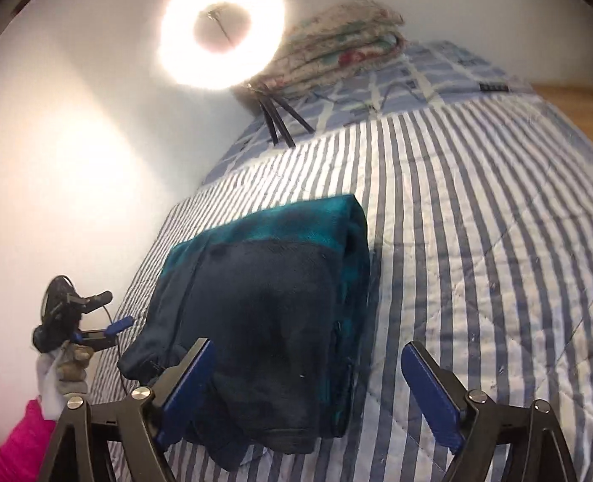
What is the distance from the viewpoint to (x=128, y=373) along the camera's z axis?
0.203 meters

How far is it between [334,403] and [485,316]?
136 mm

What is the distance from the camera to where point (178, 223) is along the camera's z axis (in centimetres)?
61.8

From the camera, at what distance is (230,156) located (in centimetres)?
80.9

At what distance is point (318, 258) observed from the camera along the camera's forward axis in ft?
0.652

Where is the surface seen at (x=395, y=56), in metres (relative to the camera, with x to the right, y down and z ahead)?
(0.370, -0.723, 0.749)

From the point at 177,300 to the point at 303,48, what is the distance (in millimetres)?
1017

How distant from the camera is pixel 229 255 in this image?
23.9 centimetres

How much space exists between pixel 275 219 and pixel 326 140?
33.2 cm

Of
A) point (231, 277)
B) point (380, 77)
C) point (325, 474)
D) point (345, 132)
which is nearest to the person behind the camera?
point (325, 474)

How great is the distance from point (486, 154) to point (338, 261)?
26.2 cm

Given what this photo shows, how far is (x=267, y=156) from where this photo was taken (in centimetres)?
61.6

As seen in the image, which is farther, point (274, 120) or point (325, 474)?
point (274, 120)

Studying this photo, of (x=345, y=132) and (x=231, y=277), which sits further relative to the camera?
(x=345, y=132)

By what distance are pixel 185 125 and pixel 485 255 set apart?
2.954 ft

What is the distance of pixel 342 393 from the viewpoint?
6.67 inches

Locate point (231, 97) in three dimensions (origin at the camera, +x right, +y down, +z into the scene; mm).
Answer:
(-278, -614, 949)

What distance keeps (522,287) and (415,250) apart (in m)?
0.114

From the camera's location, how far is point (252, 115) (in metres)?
1.043

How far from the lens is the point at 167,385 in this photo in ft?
0.226

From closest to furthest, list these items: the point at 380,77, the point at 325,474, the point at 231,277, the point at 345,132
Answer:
the point at 325,474 < the point at 231,277 < the point at 345,132 < the point at 380,77

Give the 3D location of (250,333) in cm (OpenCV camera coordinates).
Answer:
(-3.4, 6.8, 17.9)

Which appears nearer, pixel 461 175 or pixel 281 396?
pixel 281 396
